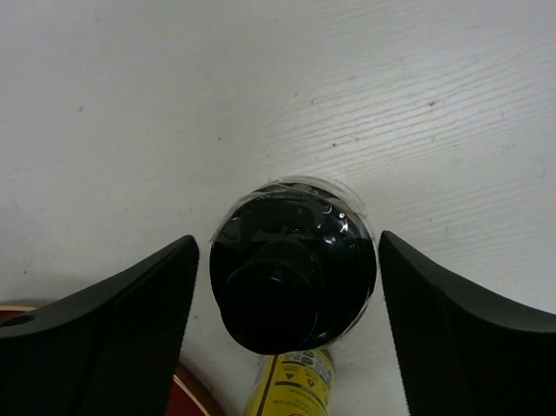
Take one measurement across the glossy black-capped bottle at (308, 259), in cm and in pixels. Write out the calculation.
True span: about 5.4 cm
Endpoints: (213, 292), (371, 239)
Span in pixels = sqrt((371 - 213)^2 + (292 - 239)^2) = 167 px
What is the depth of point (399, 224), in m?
0.24
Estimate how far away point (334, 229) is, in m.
0.13
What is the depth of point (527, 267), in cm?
23.0
